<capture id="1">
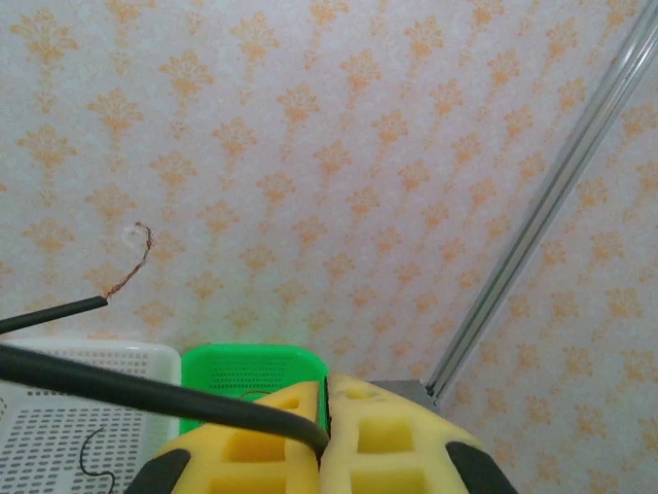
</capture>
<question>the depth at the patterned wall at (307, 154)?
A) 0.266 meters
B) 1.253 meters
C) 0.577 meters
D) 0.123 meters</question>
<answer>C</answer>
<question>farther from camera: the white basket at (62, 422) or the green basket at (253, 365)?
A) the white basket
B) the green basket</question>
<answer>B</answer>
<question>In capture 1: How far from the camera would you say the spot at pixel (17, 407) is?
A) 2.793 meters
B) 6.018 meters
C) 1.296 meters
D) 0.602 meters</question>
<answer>D</answer>
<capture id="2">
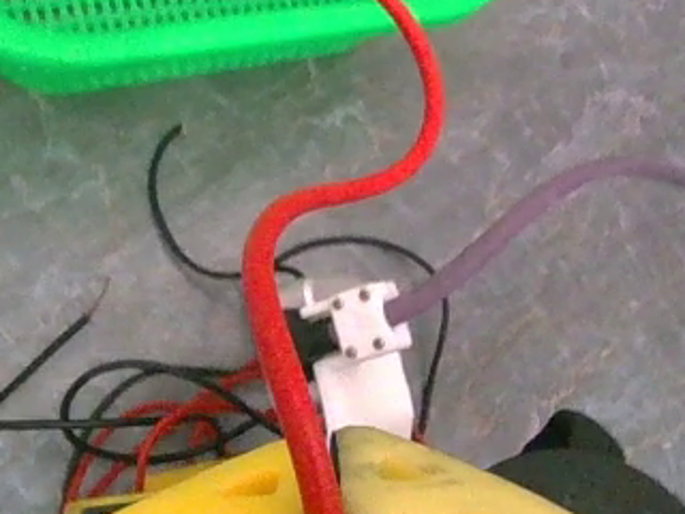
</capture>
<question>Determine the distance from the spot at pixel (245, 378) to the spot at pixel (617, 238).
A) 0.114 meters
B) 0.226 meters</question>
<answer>B</answer>
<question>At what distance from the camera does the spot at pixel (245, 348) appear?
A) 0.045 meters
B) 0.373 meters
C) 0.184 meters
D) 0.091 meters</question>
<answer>B</answer>
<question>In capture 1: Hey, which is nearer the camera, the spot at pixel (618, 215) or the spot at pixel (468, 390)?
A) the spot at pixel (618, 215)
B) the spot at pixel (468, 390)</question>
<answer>A</answer>
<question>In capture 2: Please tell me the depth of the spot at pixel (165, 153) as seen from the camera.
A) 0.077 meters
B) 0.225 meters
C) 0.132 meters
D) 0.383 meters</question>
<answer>D</answer>
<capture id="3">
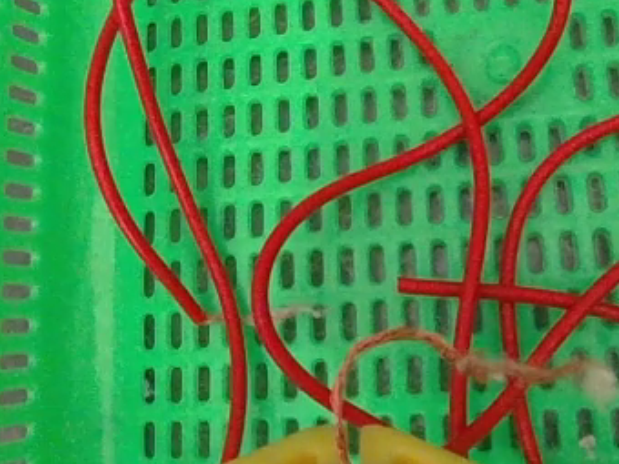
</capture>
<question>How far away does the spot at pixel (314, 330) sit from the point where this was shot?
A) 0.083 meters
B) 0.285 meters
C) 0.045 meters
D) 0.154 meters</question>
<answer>D</answer>
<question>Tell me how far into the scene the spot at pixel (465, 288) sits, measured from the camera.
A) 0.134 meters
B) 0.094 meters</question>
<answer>A</answer>
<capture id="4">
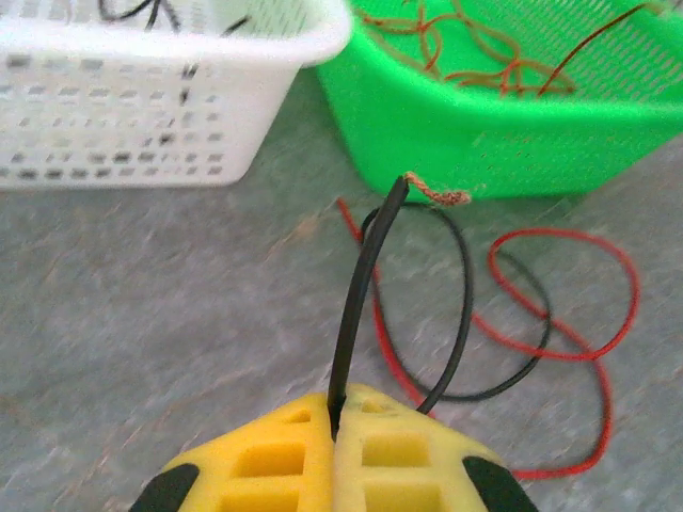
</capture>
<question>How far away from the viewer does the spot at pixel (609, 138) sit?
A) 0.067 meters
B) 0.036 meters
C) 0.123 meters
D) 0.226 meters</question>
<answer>D</answer>
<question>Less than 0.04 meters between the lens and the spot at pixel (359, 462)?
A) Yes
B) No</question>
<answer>B</answer>
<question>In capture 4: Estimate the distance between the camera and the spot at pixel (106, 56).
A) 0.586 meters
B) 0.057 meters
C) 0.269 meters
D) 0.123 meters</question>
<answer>D</answer>
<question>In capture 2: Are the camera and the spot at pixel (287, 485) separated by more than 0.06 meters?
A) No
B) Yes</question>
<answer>B</answer>
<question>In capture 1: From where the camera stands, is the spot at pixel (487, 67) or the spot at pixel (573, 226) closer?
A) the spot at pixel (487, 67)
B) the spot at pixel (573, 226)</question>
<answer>A</answer>
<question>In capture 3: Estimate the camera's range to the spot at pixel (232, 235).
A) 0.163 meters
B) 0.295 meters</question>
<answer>A</answer>
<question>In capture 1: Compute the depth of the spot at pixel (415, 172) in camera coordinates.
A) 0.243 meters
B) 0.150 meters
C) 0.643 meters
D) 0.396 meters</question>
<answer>C</answer>
